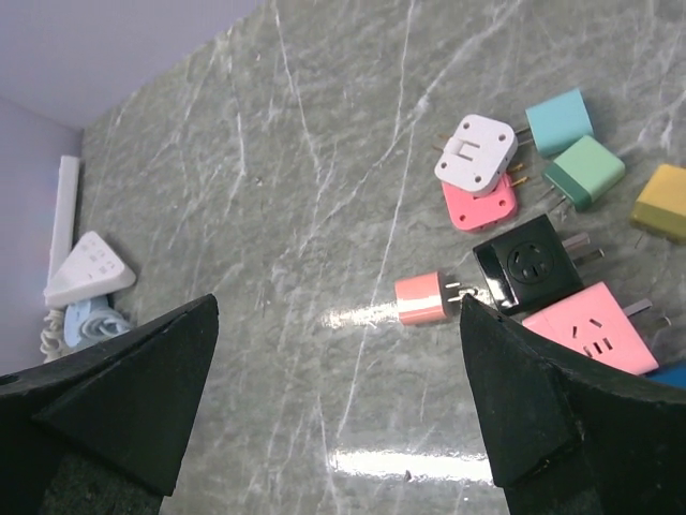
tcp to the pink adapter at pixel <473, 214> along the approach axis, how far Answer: approximately 18.6 centimetres
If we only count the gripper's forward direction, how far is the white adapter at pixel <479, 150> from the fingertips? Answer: approximately 22.1 centimetres
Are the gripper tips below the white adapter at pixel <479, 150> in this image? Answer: yes
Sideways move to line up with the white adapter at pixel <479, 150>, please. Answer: right by 11.4 centimetres
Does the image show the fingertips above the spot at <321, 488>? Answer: yes
